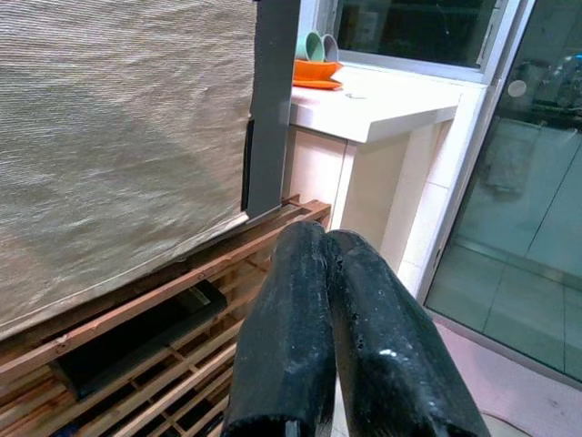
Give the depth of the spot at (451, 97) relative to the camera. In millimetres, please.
966 millimetres.

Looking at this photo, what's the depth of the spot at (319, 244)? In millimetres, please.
83 millimetres.

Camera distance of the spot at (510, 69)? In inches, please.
39.5 inches.

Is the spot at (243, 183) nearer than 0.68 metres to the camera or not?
Yes.

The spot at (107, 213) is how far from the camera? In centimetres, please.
32.8 centimetres.

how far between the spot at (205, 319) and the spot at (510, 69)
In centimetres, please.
101.7 centimetres.

